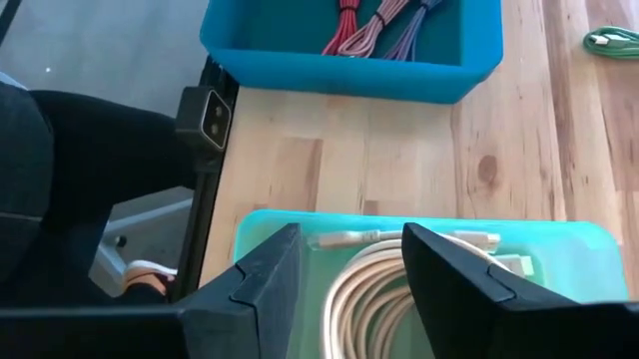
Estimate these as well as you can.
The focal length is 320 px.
Prompt: Please report the distance between the lens and point column 530, row 57.
A: 33.2 centimeters B: 11.2 centimeters C: 19.3 centimeters D: 6.5 centimeters
Response: A: 33.2 centimeters

Prompt: depth of the teal bin near column 569, row 261
A: 14.4 centimeters B: 4.6 centimeters C: 8.1 centimeters D: 25.5 centimeters
Response: D: 25.5 centimeters

Prompt: Which is the far one, point column 339, row 220 or point column 248, row 132?
A: point column 248, row 132 B: point column 339, row 220
Response: A: point column 248, row 132

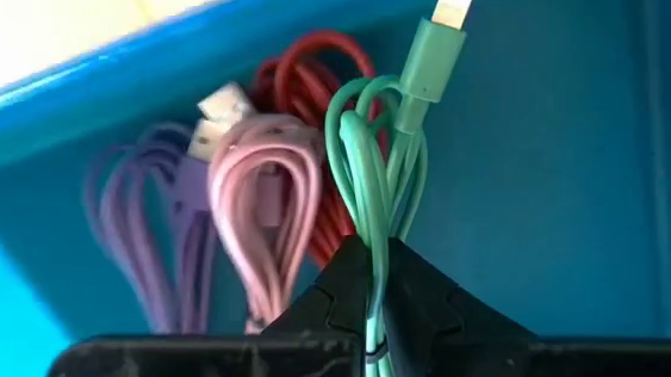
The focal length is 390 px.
Prompt: Please report the distance between the lens and point column 350, row 155.
A: 9.6 centimeters B: 5.7 centimeters
Response: A: 9.6 centimeters

Prompt: depth of point column 229, row 44
A: 6.1 centimeters B: 12.1 centimeters
Response: B: 12.1 centimeters

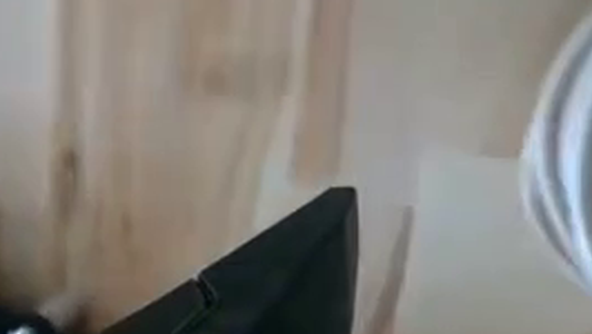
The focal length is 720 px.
Prompt: Please report the distance between the lens and point column 123, row 248.
A: 17.4 centimeters B: 49.0 centimeters C: 82.3 centimeters D: 29.2 centimeters
Response: D: 29.2 centimeters

Prompt: depth of point column 288, row 34
A: 24.9 centimeters B: 50.3 centimeters
Response: A: 24.9 centimeters

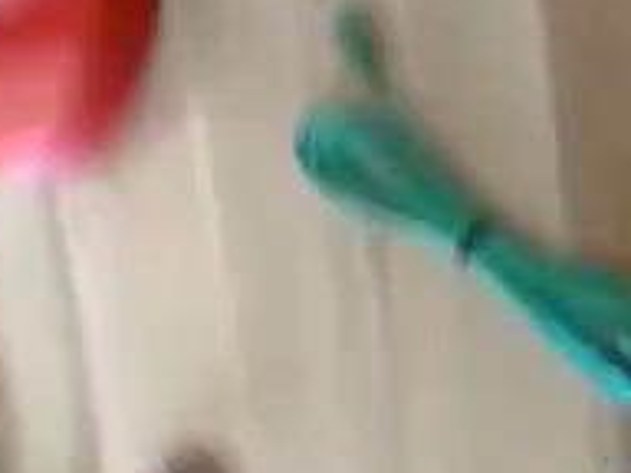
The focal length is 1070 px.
Prompt: Please report the distance between the lens and point column 225, row 67.
A: 65.3 centimeters B: 39.3 centimeters C: 23.6 centimeters D: 108.5 centimeters
Response: B: 39.3 centimeters

Prompt: depth of point column 188, row 261
A: 41.4 centimeters B: 104.0 centimeters C: 65.6 centimeters D: 164.9 centimeters
Response: A: 41.4 centimeters

